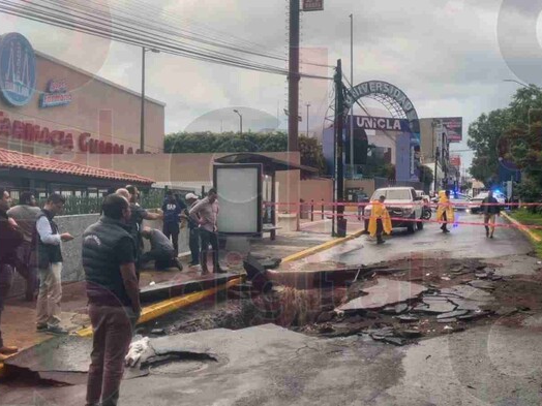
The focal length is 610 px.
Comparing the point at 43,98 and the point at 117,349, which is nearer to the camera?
the point at 117,349

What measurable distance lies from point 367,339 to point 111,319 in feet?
10.6

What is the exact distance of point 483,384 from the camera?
16.7 ft

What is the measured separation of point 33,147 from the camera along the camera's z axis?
37794 millimetres

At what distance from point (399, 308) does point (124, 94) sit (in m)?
43.7

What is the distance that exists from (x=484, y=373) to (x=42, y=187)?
11.1 metres

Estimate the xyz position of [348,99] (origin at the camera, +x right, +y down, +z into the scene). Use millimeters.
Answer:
(5038, -6756, 39717)

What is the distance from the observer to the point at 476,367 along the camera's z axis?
5.59m

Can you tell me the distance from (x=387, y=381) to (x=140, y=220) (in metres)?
5.71

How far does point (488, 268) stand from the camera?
1146 cm

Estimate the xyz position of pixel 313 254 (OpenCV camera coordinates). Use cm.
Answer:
(116, 139, 1637)

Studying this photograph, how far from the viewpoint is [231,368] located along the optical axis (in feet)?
19.7

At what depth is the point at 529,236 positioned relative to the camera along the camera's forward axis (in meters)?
18.6

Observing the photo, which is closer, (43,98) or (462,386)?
(462,386)

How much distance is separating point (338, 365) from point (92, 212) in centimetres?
838

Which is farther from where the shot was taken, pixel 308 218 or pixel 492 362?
pixel 308 218

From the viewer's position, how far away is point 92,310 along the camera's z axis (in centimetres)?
477

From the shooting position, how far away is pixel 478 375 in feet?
17.6

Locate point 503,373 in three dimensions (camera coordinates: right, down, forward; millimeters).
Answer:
(2073, 1524, 5367)

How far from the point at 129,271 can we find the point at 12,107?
34081 millimetres

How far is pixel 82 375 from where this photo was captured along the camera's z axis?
5996 mm

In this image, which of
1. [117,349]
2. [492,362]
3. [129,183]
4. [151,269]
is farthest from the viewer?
[129,183]

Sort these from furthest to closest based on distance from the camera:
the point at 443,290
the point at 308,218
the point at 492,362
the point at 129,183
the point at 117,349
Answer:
the point at 308,218
the point at 129,183
the point at 443,290
the point at 492,362
the point at 117,349
